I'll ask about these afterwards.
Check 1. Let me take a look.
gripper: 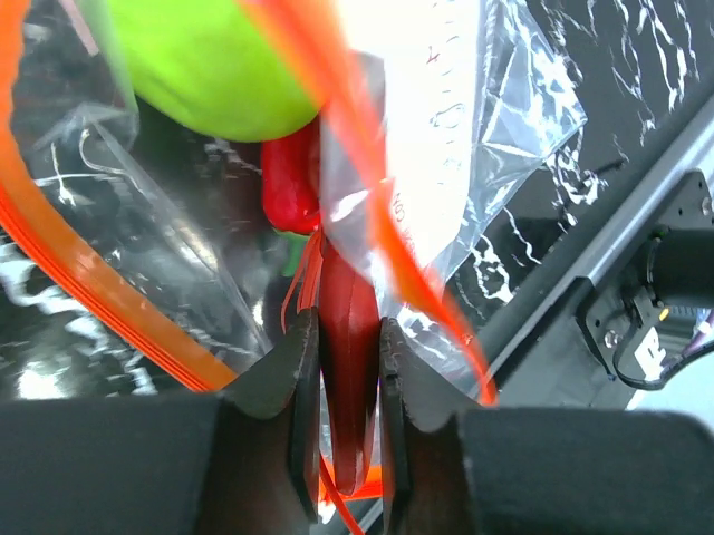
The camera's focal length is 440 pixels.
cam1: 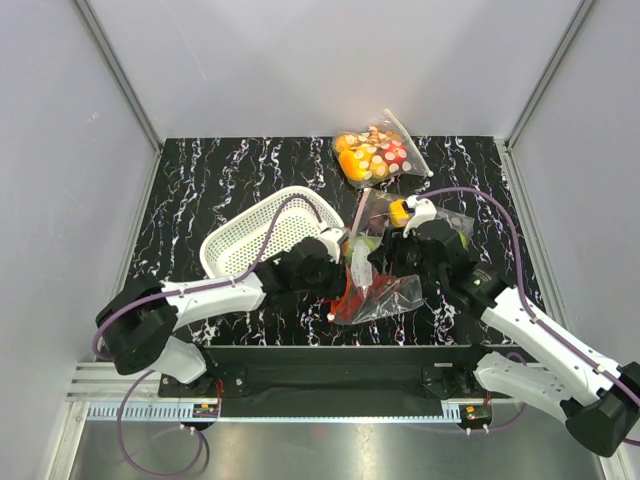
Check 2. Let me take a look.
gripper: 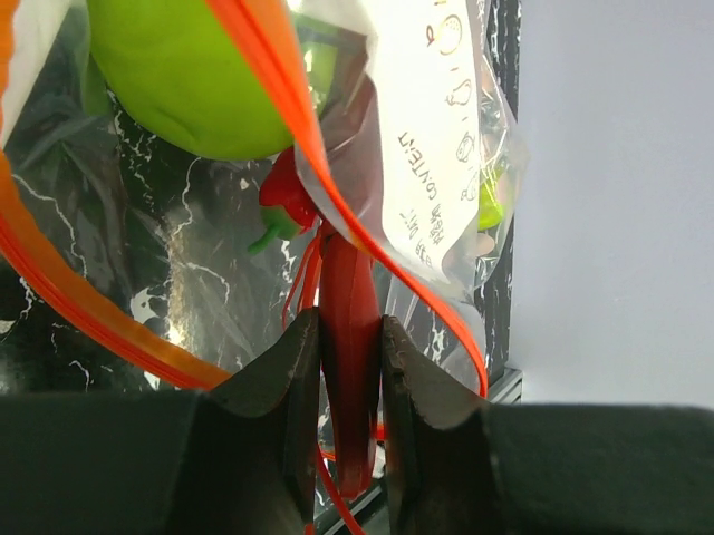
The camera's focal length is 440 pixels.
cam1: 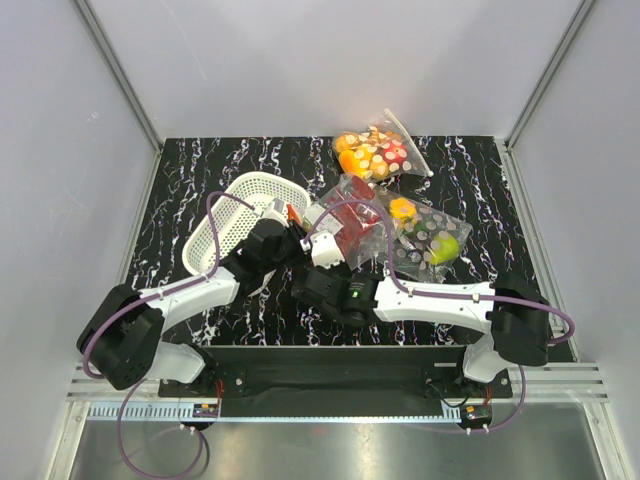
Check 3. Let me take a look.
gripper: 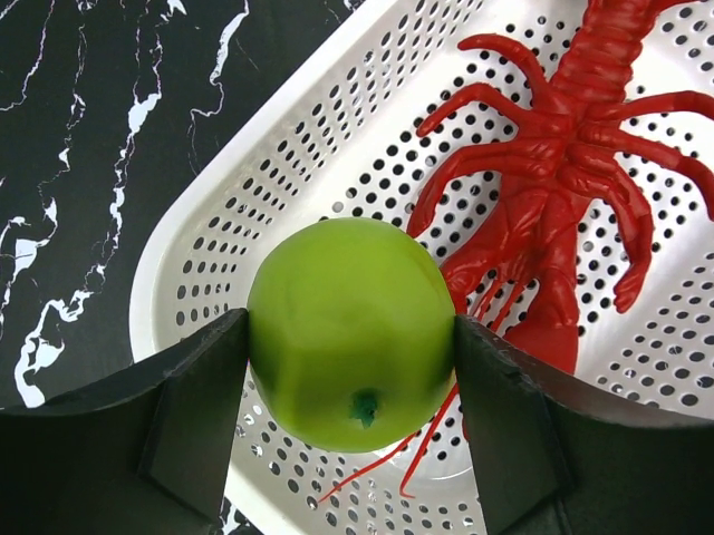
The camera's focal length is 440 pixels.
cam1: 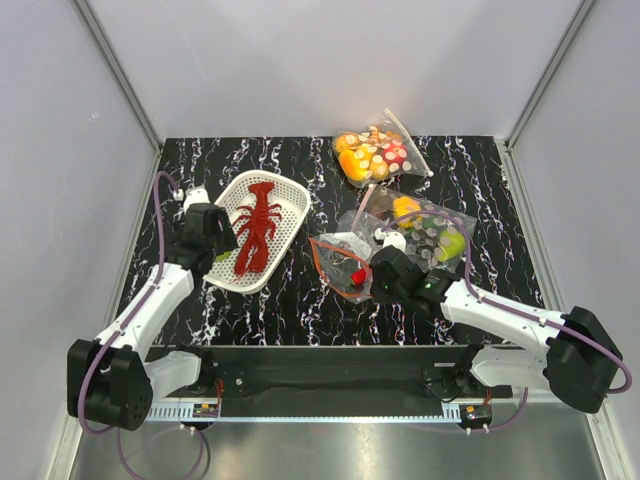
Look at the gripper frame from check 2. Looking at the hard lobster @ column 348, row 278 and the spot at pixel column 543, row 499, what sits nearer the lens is the spot at pixel column 543, row 499.
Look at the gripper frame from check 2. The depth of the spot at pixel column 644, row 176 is 602 mm.
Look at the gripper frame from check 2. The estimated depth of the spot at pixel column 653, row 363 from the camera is 629 mm.
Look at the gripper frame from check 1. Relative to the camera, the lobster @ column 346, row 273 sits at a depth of 125 mm.
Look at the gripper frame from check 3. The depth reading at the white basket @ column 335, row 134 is 233 mm.
